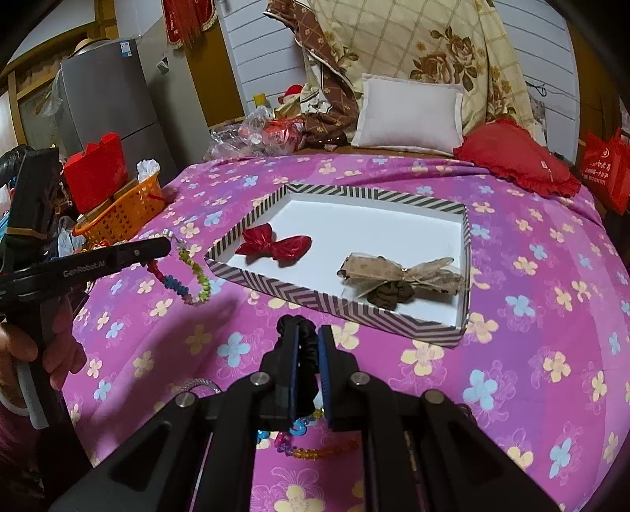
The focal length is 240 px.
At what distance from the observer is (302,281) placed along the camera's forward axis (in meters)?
0.30

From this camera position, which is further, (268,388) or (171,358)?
(171,358)

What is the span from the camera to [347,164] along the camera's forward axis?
0.55 m

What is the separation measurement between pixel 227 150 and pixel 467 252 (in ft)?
2.97

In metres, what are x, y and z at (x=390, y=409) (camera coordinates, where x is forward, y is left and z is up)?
(0.061, -0.026, -0.043)

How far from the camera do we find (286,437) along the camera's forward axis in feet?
0.55

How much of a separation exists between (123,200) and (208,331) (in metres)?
0.52

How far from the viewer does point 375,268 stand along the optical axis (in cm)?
22.6

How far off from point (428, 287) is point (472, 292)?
76 millimetres

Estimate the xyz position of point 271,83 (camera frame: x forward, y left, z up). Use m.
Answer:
(0.964, 0.168, 0.960)

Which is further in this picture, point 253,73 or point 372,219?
point 253,73

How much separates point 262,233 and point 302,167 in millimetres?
337

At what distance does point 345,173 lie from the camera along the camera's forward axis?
1.681 feet

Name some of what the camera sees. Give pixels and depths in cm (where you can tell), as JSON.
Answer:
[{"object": "tan bow", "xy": [402, 276], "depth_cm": 21.5}, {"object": "striped box lid", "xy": [327, 301], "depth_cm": 23.4}, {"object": "red bow", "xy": [276, 246], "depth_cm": 33.0}, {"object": "orange basket", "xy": [122, 215], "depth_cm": 51.9}, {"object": "black scrunchie", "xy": [305, 339], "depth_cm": 12.6}, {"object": "amber bead bracelet", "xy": [327, 451]}]

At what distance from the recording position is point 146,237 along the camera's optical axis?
517 mm

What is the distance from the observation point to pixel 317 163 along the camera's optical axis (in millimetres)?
610

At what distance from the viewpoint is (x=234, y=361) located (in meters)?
0.23

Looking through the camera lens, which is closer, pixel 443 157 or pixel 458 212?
pixel 458 212
